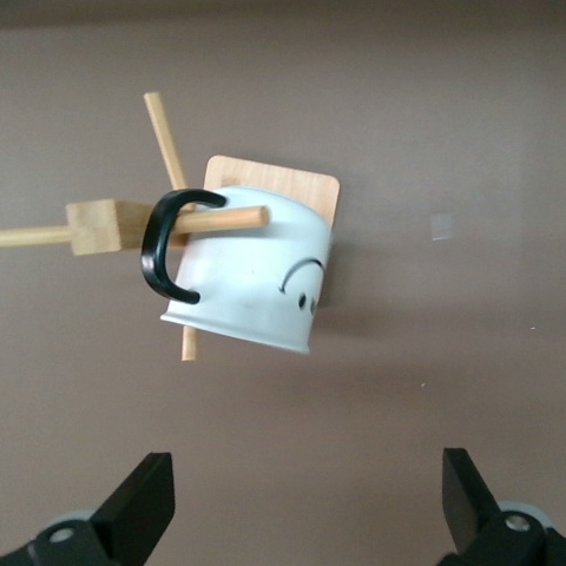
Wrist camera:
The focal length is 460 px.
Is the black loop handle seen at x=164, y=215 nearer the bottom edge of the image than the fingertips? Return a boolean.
False
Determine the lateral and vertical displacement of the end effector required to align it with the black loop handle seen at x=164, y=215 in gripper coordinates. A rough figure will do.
3 in left, then 4 in up
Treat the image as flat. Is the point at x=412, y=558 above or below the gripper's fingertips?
Below
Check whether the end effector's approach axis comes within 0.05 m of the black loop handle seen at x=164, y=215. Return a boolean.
False
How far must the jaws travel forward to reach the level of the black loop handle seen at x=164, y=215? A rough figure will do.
About 3 in
